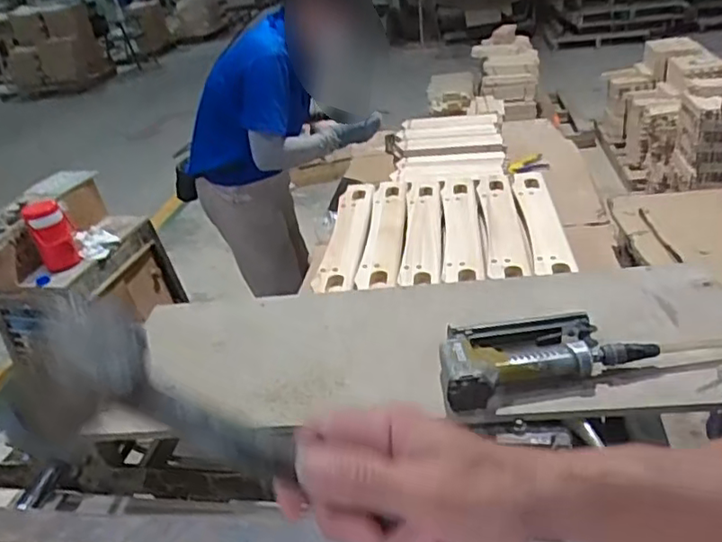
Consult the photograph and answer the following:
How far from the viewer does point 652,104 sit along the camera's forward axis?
2606mm

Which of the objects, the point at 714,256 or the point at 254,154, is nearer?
the point at 714,256

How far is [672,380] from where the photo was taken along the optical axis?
2.262 feet

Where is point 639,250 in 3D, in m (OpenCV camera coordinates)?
(0.524, -0.039, 1.156)

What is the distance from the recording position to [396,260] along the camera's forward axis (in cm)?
109.8

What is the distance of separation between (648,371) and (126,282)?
6.403ft

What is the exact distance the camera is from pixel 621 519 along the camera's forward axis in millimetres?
333

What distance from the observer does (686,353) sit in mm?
704

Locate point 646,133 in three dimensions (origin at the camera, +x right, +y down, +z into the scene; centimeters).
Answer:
(121.1, -58.5, 261.6)

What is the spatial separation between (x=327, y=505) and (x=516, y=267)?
79.4 centimetres

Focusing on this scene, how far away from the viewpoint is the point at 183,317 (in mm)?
971

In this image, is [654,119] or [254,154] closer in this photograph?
[254,154]

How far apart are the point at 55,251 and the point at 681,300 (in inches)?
77.21

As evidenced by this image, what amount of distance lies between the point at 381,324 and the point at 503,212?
19.97 inches

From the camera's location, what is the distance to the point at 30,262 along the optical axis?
208.5cm

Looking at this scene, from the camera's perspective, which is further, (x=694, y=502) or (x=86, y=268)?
(x=86, y=268)

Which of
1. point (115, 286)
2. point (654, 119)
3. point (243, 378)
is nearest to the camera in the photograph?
point (243, 378)

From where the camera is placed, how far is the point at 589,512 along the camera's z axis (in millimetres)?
327

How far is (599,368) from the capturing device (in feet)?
2.31

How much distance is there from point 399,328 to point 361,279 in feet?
0.83

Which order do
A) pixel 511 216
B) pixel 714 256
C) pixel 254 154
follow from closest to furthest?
pixel 714 256
pixel 511 216
pixel 254 154

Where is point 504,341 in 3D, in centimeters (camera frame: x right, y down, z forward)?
(17.9, 8.7, 76.5)

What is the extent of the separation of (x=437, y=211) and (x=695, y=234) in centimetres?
48.9
